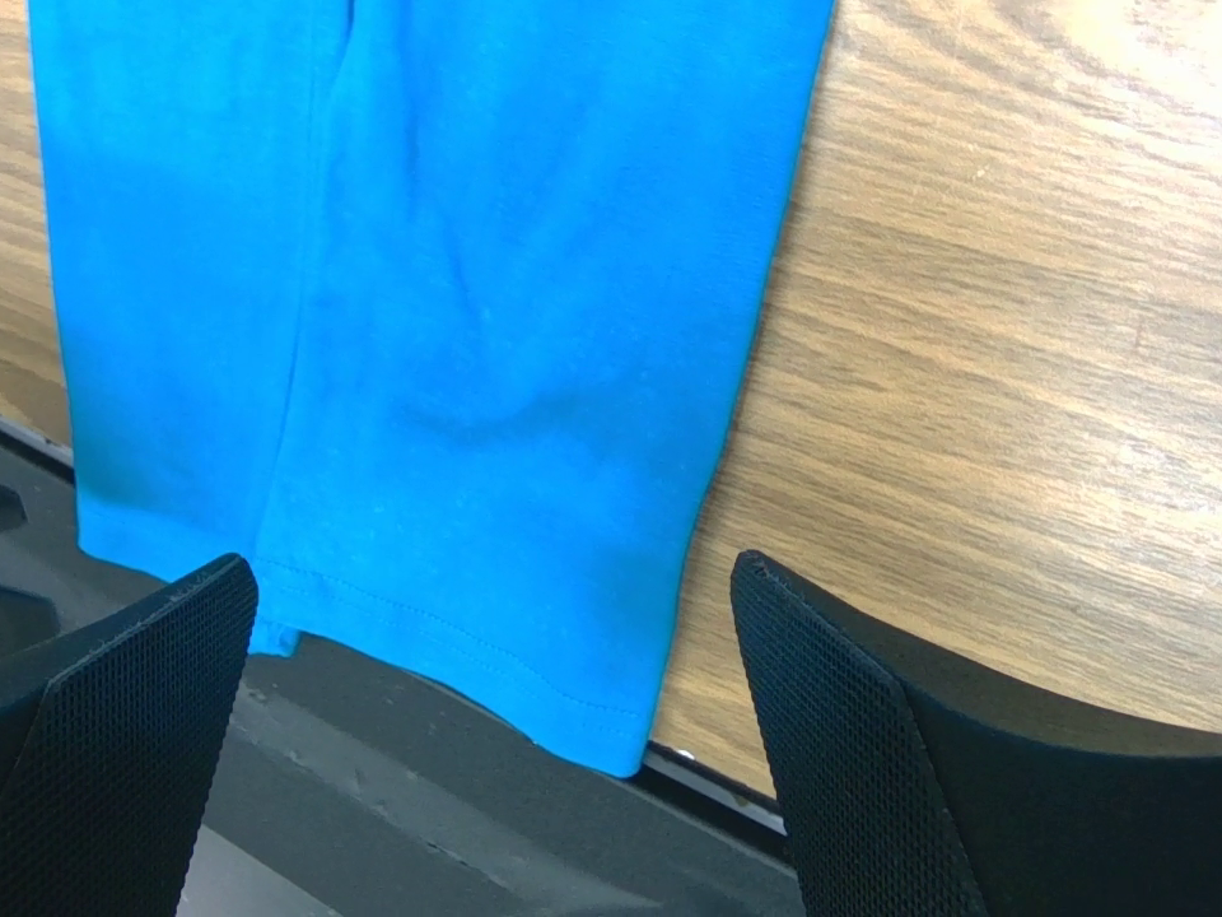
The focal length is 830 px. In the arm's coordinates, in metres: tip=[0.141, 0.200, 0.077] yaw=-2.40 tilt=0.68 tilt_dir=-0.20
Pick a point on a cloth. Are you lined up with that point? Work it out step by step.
Cloth: at (418, 208)
Where the gripper would land if it went straight down: (612, 469)
Error right in the image ~ -0.051 m
Error up in the image ~ 0.061 m
Image right, in the arm's axes = (cos(yaw), sin(yaw)) = (cos(-2.40), sin(-2.40)) = (-0.737, -0.675)
Image up, in the arm's axes = (-sin(yaw), cos(yaw)) = (0.675, -0.737)
Move = error right * image right + error up * image up = -0.051 * (-0.737, -0.675) + 0.061 * (0.675, -0.737) = (0.079, -0.011) m
Target = tip + move = (0.141, 0.200) + (0.079, -0.011) = (0.220, 0.189) m
Distance to move = sqrt(0.079**2 + (-0.011)**2) = 0.080 m
Lined up (within 0.02 m)? 0.080 >= 0.02, so no
